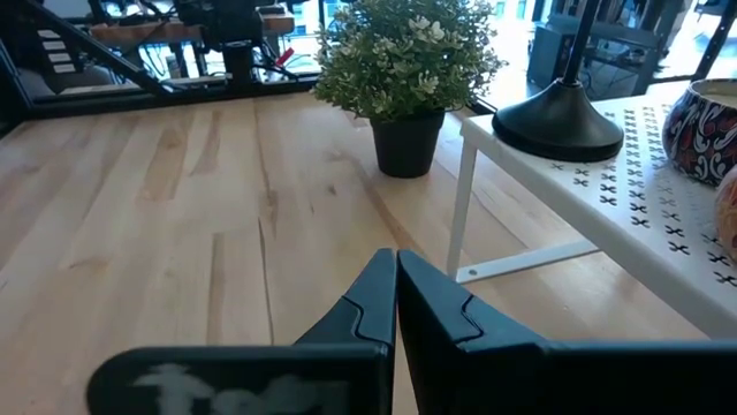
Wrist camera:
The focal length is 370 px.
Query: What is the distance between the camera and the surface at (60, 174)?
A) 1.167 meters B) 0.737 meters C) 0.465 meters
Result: C) 0.465 meters
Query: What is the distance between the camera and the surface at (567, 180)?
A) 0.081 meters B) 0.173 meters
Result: B) 0.173 meters
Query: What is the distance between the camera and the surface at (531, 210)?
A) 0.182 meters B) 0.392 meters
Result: B) 0.392 meters
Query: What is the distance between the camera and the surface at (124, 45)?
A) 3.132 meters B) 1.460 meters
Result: B) 1.460 meters
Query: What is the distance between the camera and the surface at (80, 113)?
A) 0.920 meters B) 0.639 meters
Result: B) 0.639 meters
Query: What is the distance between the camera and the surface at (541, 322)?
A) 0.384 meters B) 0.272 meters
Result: B) 0.272 meters
